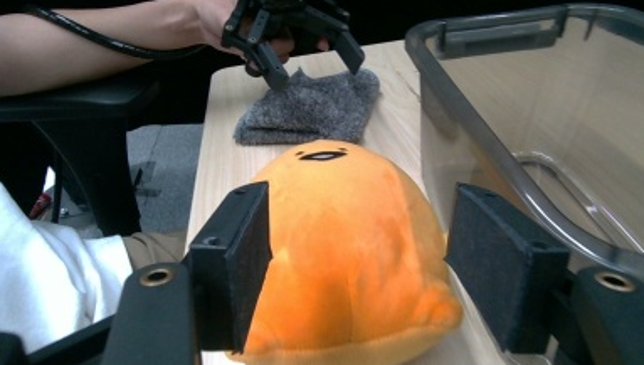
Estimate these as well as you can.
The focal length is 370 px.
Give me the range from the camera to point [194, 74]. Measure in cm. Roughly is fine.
roughly 132 centimetres
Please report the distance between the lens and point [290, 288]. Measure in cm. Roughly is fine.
roughly 16 centimetres
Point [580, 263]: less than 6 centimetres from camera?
no
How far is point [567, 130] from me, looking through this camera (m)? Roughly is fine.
roughly 0.32 metres
